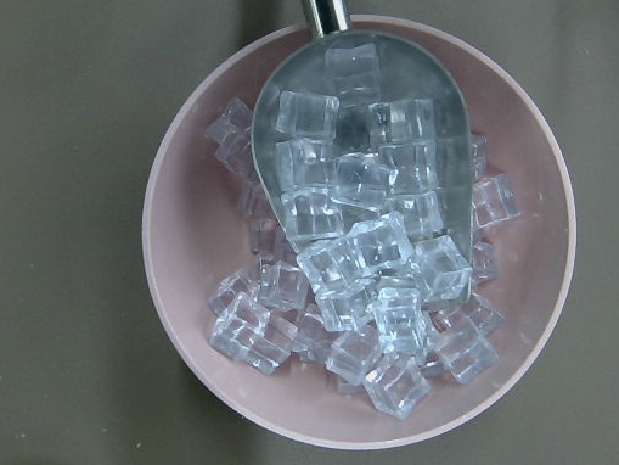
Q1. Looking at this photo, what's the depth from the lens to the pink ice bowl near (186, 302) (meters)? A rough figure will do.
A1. Roughly 0.28 m

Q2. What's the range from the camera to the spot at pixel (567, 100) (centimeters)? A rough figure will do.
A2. Roughly 35 cm

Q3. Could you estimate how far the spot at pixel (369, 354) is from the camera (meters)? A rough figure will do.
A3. Roughly 0.28 m

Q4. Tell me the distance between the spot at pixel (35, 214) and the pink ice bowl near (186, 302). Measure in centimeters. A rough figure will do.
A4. Roughly 14 cm

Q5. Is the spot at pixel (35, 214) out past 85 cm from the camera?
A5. No

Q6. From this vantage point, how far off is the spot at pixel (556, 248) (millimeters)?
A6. Roughly 268 mm

